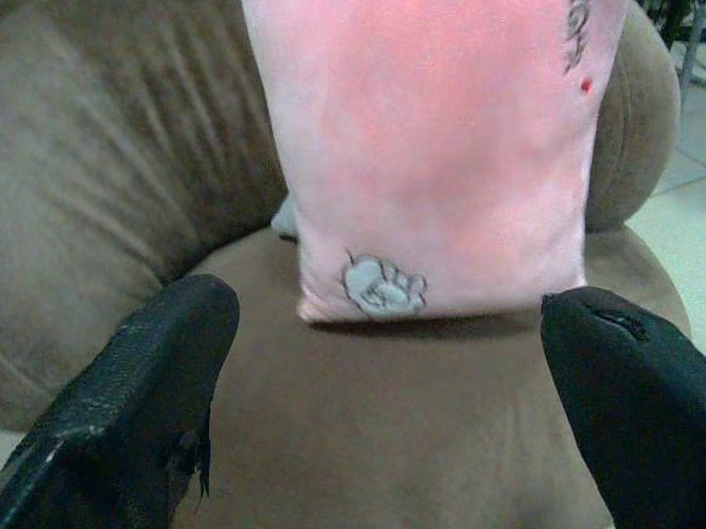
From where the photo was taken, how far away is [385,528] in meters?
0.42

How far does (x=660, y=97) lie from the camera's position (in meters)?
0.55

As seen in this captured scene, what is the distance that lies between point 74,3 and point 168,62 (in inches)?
4.25

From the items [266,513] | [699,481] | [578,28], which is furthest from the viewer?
[266,513]

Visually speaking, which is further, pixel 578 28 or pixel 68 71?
pixel 68 71

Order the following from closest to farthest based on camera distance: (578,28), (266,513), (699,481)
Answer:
(699,481)
(578,28)
(266,513)

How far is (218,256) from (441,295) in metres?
0.36

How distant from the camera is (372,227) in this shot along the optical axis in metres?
0.40

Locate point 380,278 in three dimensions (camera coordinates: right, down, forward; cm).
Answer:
(2.4, 1.2, 42.9)

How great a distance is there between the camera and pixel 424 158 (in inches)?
13.90

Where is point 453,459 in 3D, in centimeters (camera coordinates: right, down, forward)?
(9.1, 17.6, 44.6)

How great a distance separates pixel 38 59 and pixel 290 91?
1.073 ft

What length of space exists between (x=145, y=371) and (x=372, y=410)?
1.420 feet

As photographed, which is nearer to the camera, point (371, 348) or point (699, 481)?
point (699, 481)

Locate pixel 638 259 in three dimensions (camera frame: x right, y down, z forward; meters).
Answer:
(0.352, -0.007, 0.611)

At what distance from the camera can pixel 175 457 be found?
0.230ft

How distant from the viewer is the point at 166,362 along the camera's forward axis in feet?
0.22

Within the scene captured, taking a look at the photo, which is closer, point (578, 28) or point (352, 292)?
point (578, 28)

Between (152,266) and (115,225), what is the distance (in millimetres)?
73

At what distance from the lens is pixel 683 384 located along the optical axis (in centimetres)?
6.7

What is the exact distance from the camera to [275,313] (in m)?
0.57

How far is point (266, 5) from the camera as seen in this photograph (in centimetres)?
33.4

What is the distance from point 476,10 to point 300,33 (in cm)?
11.4
